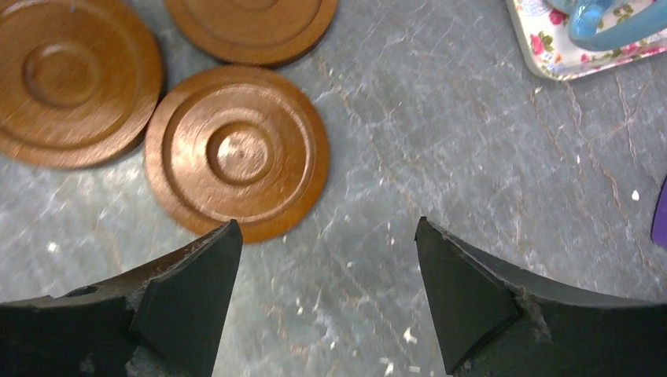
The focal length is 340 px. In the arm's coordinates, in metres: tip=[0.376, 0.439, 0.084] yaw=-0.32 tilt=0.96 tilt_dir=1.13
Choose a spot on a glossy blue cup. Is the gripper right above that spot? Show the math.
Glossy blue cup: pixel (584, 31)
Spot straight below the gripper: (310, 222)
Error right in the picture ≈ 0.175 m
Error up in the picture ≈ 0.124 m
Picture right, in the arm's axes = (cos(yaw), sin(yaw)) = (cos(-0.32), sin(-0.32)) = (0.949, -0.315)
Picture up, in the arm's axes = (-sin(yaw), cos(yaw)) = (0.315, 0.949)
Move = error right × picture right + error up × picture up = 0.175 × (0.949, -0.315) + 0.124 × (0.315, 0.949) = (0.205, 0.063) m
New position = tip + move = (0.376, 0.439) + (0.205, 0.063) = (0.581, 0.502) m
Distance to move = √(0.205² + 0.063²) = 0.214 m
Lined up (within 0.02 m)? 0.214 ≥ 0.02, so no
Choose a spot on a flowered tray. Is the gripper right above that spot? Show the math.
Flowered tray: pixel (559, 62)
Spot straight below the gripper: (310, 222)
Error right in the picture ≈ 0.180 m
Error up in the picture ≈ 0.115 m
Picture right, in the arm's axes = (cos(yaw), sin(yaw)) = (cos(-0.32), sin(-0.32)) = (0.949, -0.315)
Picture up, in the arm's axes = (-sin(yaw), cos(yaw)) = (0.315, 0.949)
Move = error right × picture right + error up × picture up = 0.180 × (0.949, -0.315) + 0.115 × (0.315, 0.949) = (0.207, 0.052) m
New position = tip + move = (0.376, 0.439) + (0.207, 0.052) = (0.583, 0.491) m
Distance to move = √(0.207² + 0.052²) = 0.213 m
Lined up (within 0.02 m)? 0.213 ≥ 0.02, so no
